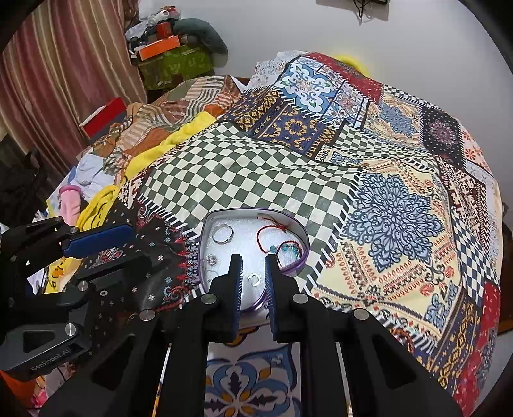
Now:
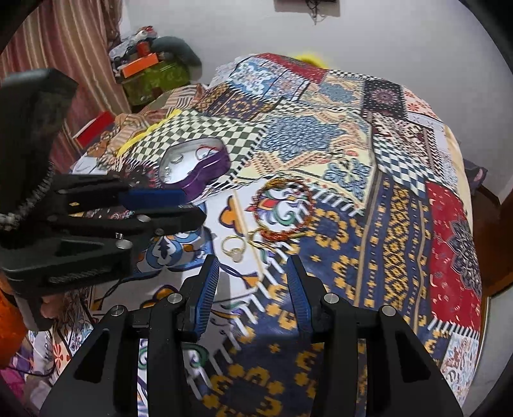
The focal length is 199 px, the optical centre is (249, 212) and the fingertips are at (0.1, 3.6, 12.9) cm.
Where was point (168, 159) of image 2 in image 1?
[211, 235]
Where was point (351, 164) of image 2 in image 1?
[448, 291]
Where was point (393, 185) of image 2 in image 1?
[467, 303]
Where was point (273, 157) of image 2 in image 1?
[363, 253]
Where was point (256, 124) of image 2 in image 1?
[335, 180]
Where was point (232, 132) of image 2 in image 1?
[305, 192]
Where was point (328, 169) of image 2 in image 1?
[431, 304]
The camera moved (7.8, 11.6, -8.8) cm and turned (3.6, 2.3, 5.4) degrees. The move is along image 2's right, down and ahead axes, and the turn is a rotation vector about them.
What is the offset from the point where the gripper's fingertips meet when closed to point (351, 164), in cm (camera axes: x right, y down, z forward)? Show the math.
Same point in image 1: (448, 291)
Lens distortion: too large to triangulate
Depth ~ 19.5 cm
Right of the camera ~ 11.3 cm
Down from the camera ~ -5.3 cm
Offset = (right, down, depth) - fingertips = (11.3, -5.3, 19.5) - (0.1, 3.6, 12.9) = (11.2, -8.9, 6.6) cm
Between the fingers? no
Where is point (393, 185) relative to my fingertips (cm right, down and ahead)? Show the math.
Same point in image 1: (467, 303)
Lens distortion: too large to triangulate
Depth ~ 18.7 cm
Right of the camera ~ 16.9 cm
Down from the camera ~ -3.2 cm
Offset = (right, down, depth) - fingertips = (16.9, -3.2, 18.7) - (0.1, 3.6, 12.9) = (16.8, -6.8, 5.8) cm
Between the fingers? no
